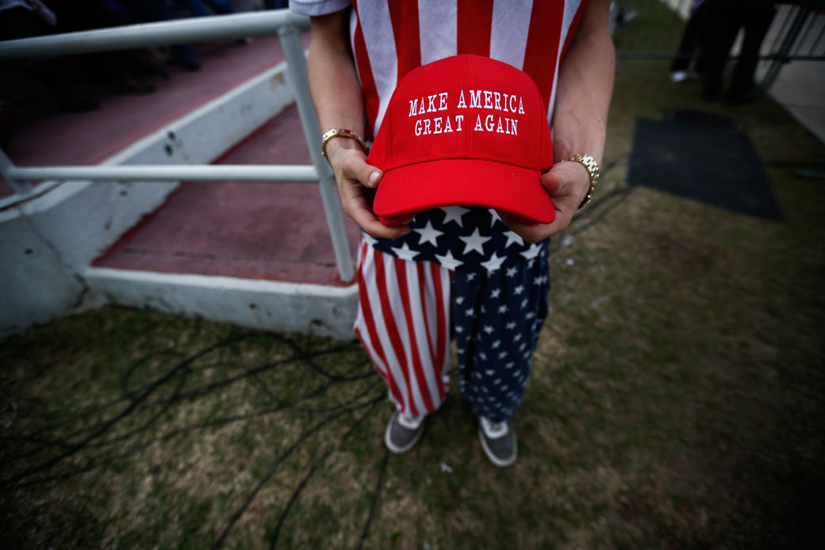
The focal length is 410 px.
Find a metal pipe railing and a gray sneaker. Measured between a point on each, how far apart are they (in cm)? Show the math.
Metal pipe railing: at (164, 171), depth ≈ 93.3 cm
Gray sneaker: at (497, 441), depth ≈ 91.6 cm
Gap in the image plane ≈ 97.5 cm
Depth gap = 93.3 - 91.6 = 1.7 cm
Distance = √(gap in the image plane² + depth gap²) = √(97.5² + 1.7²) = 97.5 cm
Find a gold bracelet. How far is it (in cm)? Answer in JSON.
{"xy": [591, 170], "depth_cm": 54.4}
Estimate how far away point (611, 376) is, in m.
1.049
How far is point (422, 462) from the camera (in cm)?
92.4
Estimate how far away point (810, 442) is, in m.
0.918
